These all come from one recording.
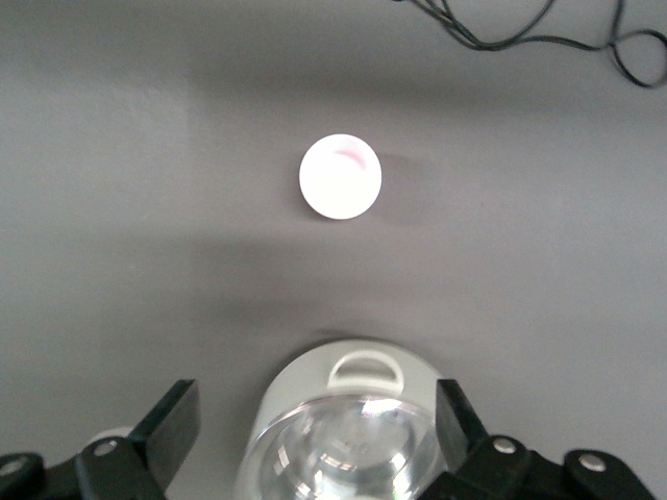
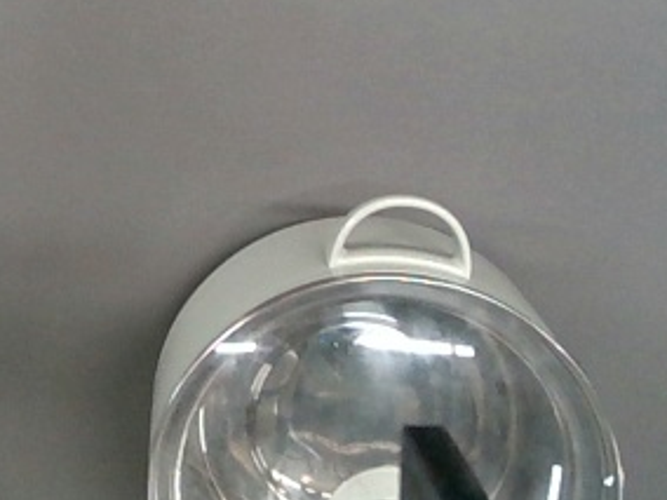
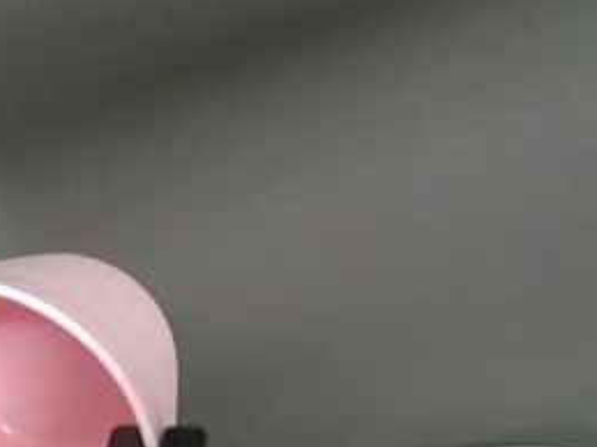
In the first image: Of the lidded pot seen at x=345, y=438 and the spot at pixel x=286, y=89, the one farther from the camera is the lidded pot seen at x=345, y=438.
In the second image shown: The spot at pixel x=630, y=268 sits 0.621 m from the camera.
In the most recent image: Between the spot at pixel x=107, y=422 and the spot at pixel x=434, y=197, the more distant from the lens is the spot at pixel x=434, y=197.
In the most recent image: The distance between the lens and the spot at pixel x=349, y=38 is 0.567 m.
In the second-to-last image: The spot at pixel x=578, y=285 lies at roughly 0.620 m from the camera.
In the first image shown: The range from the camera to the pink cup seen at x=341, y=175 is 0.443 m.
